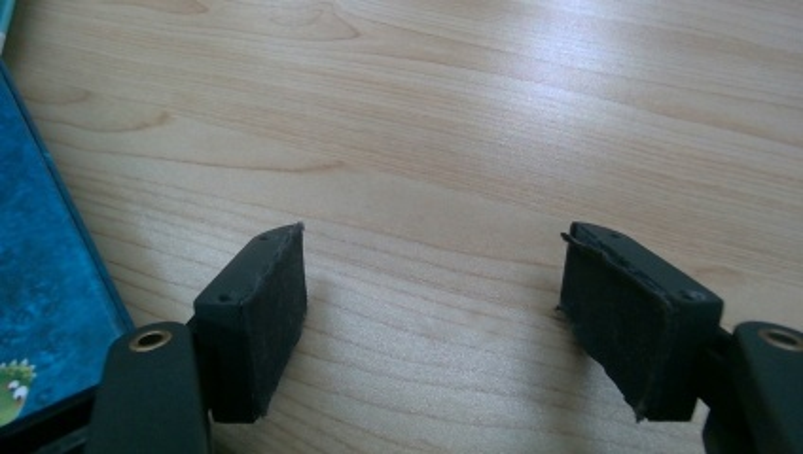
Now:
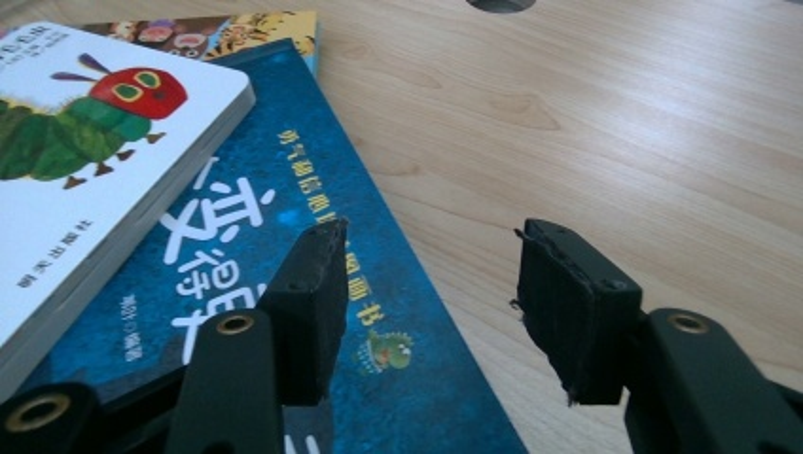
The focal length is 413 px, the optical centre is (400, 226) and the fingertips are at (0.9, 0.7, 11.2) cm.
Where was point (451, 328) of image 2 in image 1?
[112, 331]
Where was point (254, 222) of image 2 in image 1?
out of view
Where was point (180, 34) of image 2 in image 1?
out of view
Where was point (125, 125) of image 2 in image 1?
out of view
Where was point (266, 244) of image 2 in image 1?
out of view
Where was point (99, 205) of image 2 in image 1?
out of view
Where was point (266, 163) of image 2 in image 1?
out of view
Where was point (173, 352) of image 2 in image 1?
out of view
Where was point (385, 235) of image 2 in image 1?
[24, 207]
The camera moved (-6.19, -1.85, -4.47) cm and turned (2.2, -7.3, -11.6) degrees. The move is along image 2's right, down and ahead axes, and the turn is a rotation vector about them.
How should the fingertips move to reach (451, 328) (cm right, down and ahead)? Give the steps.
In image 1: (112, 331)
Lens distortion: small
With the camera's turn undone = (112, 331) rotated by (-2.2, 7.3, 11.6) degrees = (167, 288)
Parallax in x = 167 - 451 = -284 px
Pixels from centre = 167 - 400 = -233 px
Depth = (focal length * move right - pixels from centre * move ahead) / parallax = (413 * (-6.19) - (-233) * (-4.47)) / (-284) = (-2556.47 - 1041.51) / (-284) = -3597.98 / (-284) = 12.7 cm
Right of the camera = (x - centre x) * depth / focal length = (451 - 400) * 12.7 / 413 = 1.6 cm
Down from the camera = (y - centre y) * depth / focal length = (328 - 226) * 12.7 / 413 = 3.1 cm
From the fingertips = (right, down, depth) - fingertips = (1.6, 3.1, 12.7) - (0.9, 0.7, 11.2) = (0.7, 2.4, 1.5) cm
Is that point where the fingertips would close? no
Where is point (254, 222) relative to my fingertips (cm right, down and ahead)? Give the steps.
In image 1: out of view, so can't triangulate
Depth: about 14.7 cm
Right of the camera = (x - centre x) * depth / focal length = (254 - 400) * 14.7 / 413 = -5.2 cm
Down from the camera = (y - centre y) * depth / focal length = (222 - 226) * 14.7 / 413 = -0.1 cm
From the fingertips = (right, down, depth) - fingertips = (-5.2, -0.1, 14.7) - (0.9, 0.7, 11.2) = (-6.1, -0.8, 3.5) cm
Is that point where the fingertips would close? no
